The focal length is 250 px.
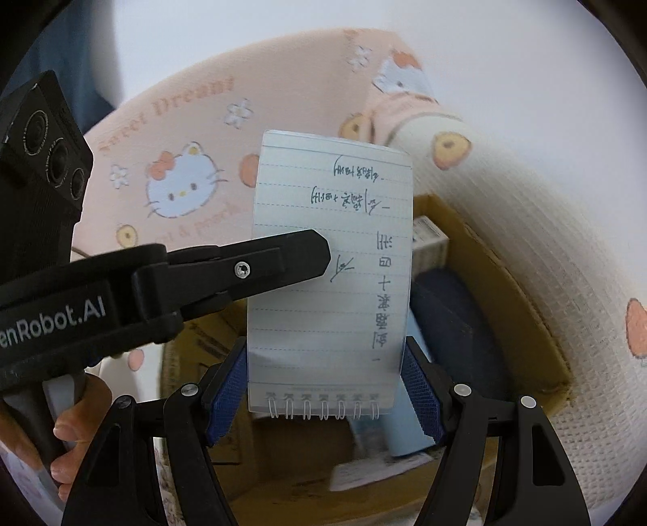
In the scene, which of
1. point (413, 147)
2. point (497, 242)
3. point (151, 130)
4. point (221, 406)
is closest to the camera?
point (221, 406)

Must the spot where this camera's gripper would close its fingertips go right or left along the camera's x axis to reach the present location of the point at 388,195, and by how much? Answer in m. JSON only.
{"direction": "right", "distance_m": 0.030}

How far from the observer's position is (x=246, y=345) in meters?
0.106

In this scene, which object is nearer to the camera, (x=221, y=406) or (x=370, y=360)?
(x=221, y=406)

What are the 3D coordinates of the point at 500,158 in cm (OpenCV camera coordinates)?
(18.3, -11.7, 18.9)

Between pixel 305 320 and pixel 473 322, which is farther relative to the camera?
pixel 473 322

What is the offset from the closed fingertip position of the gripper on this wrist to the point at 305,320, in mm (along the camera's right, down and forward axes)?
(-9, -15, -20)

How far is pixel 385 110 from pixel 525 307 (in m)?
0.344

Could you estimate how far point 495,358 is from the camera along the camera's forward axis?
0.578 feet

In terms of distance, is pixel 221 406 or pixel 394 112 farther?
pixel 394 112

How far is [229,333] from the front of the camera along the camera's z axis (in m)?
0.265

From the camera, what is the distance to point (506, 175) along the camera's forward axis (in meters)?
0.179

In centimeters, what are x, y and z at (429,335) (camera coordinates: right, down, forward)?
(9.6, 5.9, 20.8)

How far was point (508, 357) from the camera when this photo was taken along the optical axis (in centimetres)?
17.2

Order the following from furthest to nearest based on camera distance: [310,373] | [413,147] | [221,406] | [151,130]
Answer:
1. [151,130]
2. [413,147]
3. [310,373]
4. [221,406]

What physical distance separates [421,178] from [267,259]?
271 mm

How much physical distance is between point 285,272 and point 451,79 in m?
0.422

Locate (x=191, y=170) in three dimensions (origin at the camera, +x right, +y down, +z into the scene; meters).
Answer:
(-0.265, -0.202, 0.418)

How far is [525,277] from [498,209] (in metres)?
0.067

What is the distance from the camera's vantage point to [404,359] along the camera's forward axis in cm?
10.7

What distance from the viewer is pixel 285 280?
9.1 centimetres

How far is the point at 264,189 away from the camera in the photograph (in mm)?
107

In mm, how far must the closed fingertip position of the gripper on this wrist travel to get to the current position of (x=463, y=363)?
140

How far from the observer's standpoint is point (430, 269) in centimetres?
24.7

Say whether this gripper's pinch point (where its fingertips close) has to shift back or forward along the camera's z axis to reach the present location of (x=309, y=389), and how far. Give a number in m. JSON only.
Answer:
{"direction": "back", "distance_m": 0.022}

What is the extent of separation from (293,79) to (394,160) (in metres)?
0.389

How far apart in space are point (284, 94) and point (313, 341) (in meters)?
0.446
